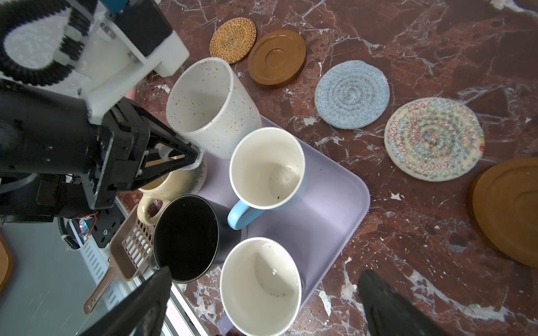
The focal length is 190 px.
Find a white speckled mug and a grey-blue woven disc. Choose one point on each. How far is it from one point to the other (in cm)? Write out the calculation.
White speckled mug: pixel (211, 110), depth ≈ 27.2 cm
Grey-blue woven disc: pixel (352, 97), depth ≈ 28.9 cm
Offset across the image ≈ 21.0 cm
Depth offset = 28.9 - 27.2 = 1.7 cm
Total distance = √(offset across the image² + depth offset²) = √(21.0² + 1.7²) = 21.1 cm
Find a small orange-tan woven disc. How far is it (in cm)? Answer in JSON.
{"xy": [234, 37], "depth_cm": 39.6}
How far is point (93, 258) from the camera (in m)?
0.385
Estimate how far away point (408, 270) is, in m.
0.227
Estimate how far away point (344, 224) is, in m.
0.257
